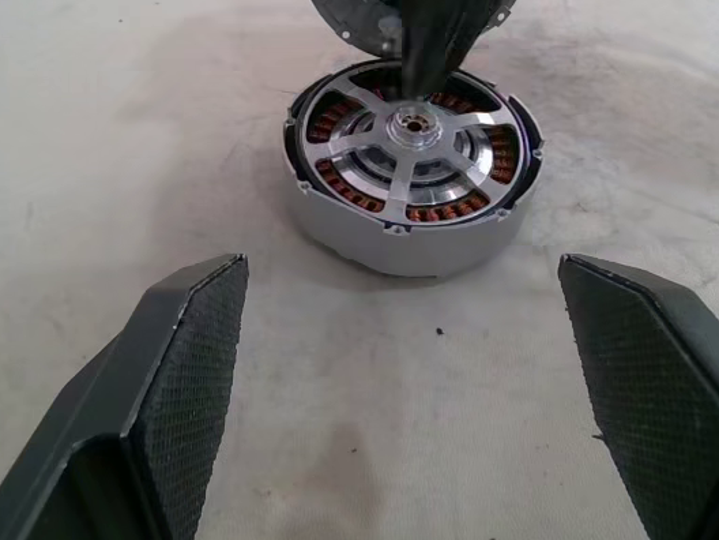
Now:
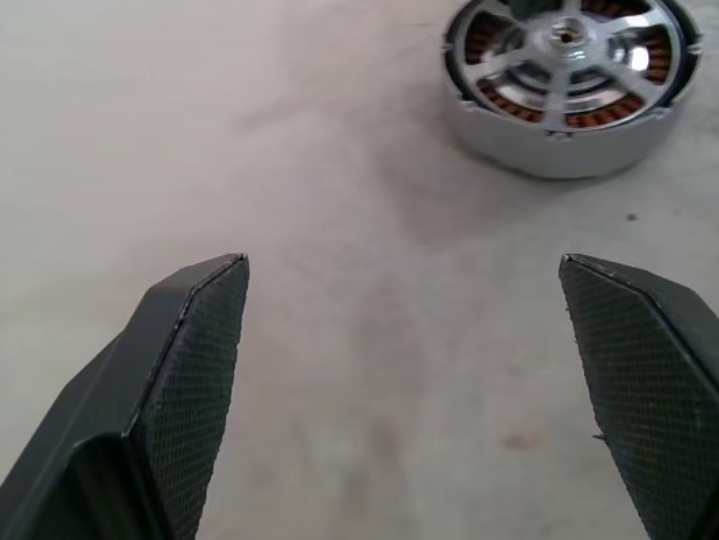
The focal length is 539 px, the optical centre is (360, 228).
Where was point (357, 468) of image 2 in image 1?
out of view
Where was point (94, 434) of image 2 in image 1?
on the gripper
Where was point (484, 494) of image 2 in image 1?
out of view
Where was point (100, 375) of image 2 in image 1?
on the gripper
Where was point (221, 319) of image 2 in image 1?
on the gripper
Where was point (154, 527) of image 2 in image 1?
on the gripper
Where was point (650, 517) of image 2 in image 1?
on the gripper
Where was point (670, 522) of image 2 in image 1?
on the gripper
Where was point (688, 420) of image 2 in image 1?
on the gripper
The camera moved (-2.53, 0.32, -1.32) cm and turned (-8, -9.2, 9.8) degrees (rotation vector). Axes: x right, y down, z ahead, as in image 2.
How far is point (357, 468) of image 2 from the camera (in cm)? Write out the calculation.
In image 1: out of view, so can't triangulate
Depth ≈ 14.6 cm
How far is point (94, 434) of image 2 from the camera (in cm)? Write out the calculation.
In image 1: it moves with the camera, so can't triangulate
Depth ≈ 5.7 cm
